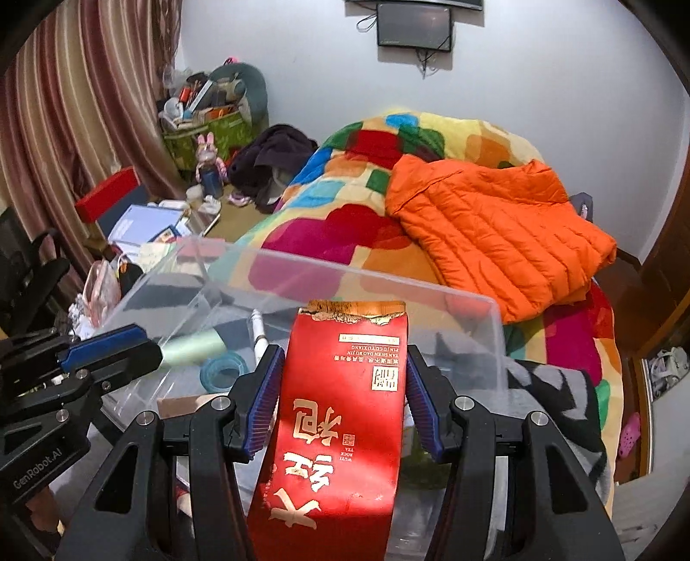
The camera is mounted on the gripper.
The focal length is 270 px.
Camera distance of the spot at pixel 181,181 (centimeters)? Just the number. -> 156.1
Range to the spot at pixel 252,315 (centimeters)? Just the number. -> 23.1
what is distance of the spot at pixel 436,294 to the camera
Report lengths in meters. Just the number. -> 0.171
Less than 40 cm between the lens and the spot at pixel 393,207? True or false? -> False.
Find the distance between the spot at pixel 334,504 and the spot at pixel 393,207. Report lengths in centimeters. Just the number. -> 48.9
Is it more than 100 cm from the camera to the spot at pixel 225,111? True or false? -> True.
